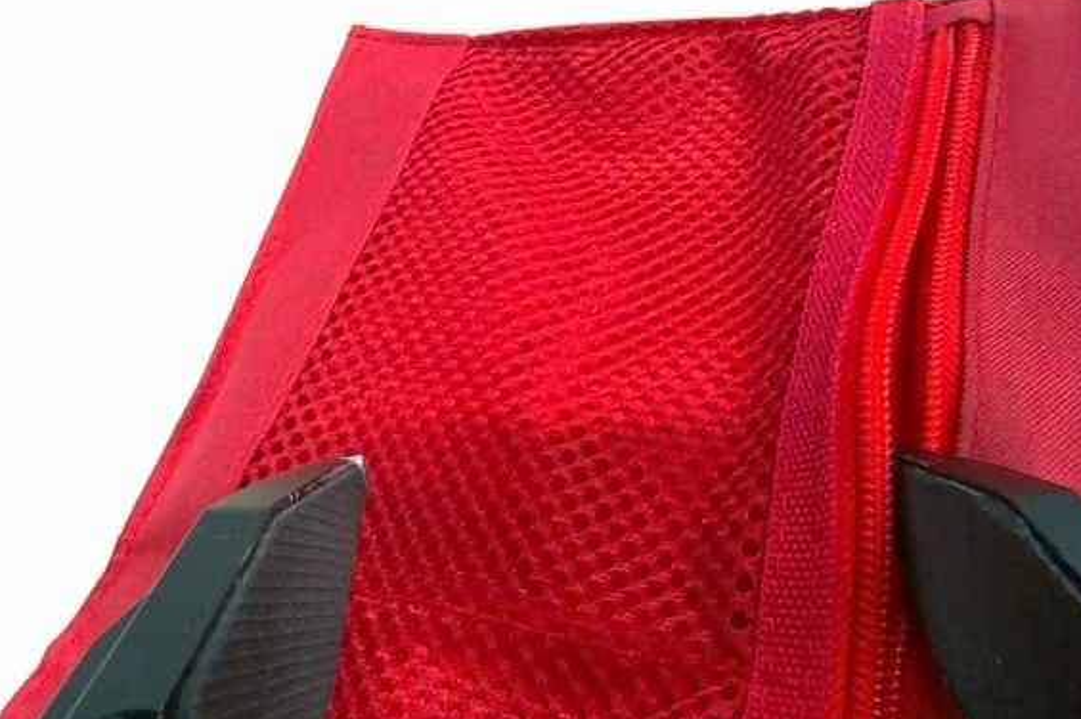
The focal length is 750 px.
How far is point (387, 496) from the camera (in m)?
0.117
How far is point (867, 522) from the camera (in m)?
0.090
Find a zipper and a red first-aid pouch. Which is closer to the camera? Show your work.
Zipper: at (900, 392), depth ≈ 9.7 cm
Red first-aid pouch: at (628, 293), depth ≈ 12.2 cm
Depths: 9.7 < 12.2
Closer: zipper
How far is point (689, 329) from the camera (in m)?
0.114
